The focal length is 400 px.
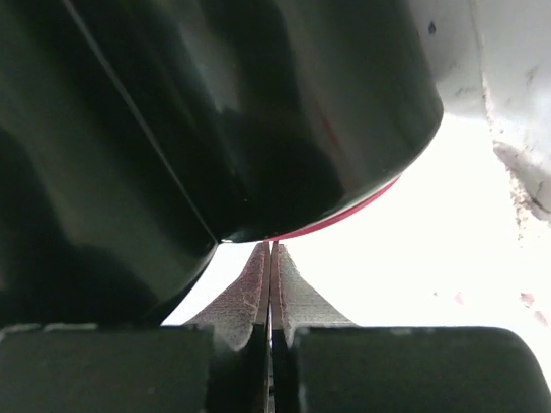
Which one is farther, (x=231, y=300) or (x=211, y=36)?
(x=231, y=300)

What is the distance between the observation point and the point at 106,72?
65 mm

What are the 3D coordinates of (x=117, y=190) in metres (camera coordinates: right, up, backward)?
(-0.026, 0.003, -0.066)

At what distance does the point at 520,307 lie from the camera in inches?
4.53

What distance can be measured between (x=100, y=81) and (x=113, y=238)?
0.085ft

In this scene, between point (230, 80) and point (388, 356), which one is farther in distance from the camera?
point (230, 80)

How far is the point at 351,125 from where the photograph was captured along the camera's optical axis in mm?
67

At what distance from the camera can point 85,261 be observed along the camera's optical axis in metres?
0.064

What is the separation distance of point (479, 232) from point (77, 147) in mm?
104

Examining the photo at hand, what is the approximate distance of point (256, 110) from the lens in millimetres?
65

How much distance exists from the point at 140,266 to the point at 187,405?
4.2 centimetres

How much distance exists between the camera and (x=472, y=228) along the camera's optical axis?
114 mm

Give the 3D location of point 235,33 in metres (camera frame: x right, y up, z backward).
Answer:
(-0.006, 0.027, -0.060)

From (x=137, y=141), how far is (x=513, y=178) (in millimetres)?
81

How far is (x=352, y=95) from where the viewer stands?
66 millimetres

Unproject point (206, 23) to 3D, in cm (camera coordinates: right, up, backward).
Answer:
(-1.1, 2.8, -6.0)

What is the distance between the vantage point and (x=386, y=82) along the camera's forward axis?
0.067 m

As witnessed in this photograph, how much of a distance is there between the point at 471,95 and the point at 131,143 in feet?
0.235

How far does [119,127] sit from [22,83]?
15mm

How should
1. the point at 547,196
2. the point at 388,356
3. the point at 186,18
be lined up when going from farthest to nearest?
1. the point at 547,196
2. the point at 186,18
3. the point at 388,356

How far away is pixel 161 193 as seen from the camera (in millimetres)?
72

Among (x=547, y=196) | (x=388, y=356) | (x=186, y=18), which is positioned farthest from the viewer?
(x=547, y=196)

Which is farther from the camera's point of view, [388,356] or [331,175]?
[331,175]
